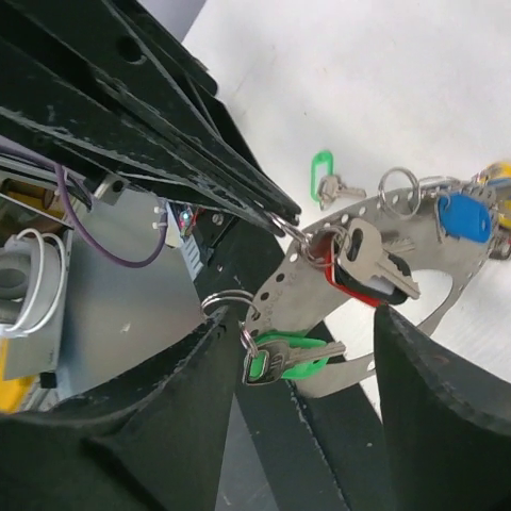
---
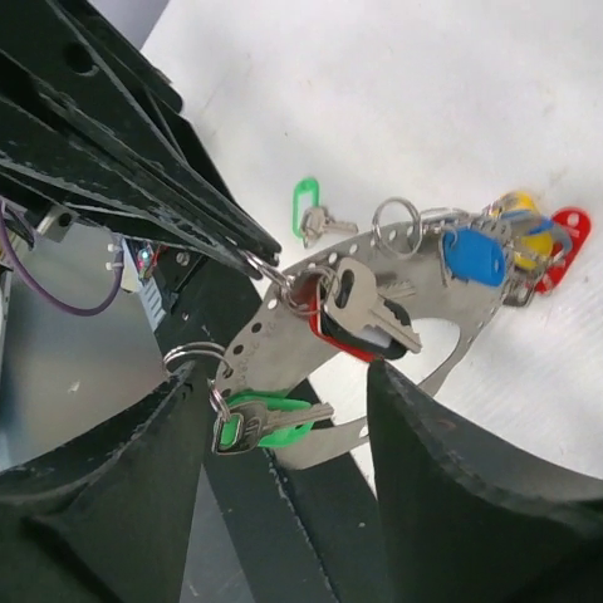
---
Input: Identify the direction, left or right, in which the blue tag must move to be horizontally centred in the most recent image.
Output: Left
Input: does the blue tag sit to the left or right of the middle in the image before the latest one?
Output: Right
